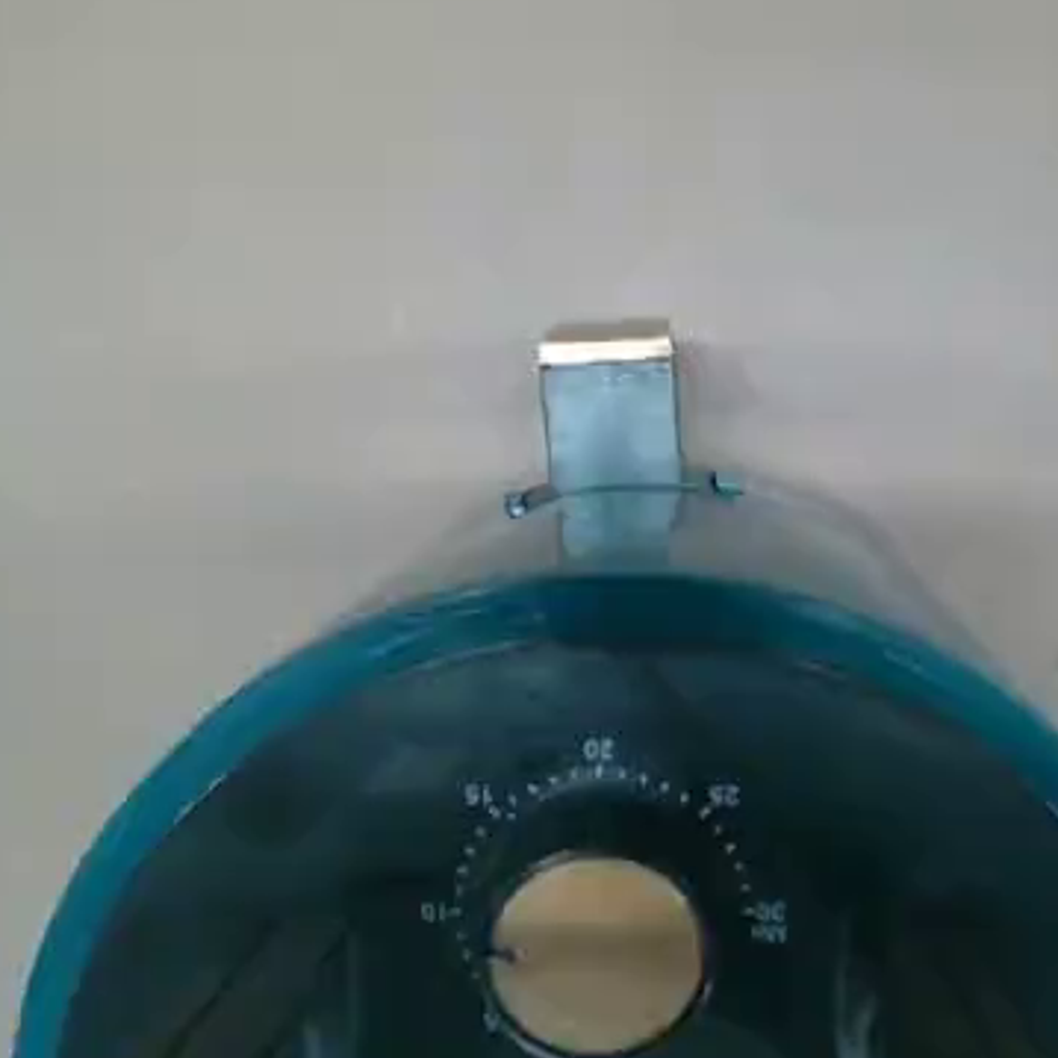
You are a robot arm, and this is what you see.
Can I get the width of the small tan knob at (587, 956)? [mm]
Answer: Side to side, the width of the small tan knob at (587, 956) is about 30 mm.
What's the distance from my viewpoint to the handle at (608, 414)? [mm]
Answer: Along the camera's viewing axis, the handle at (608, 414) is 295 mm out.
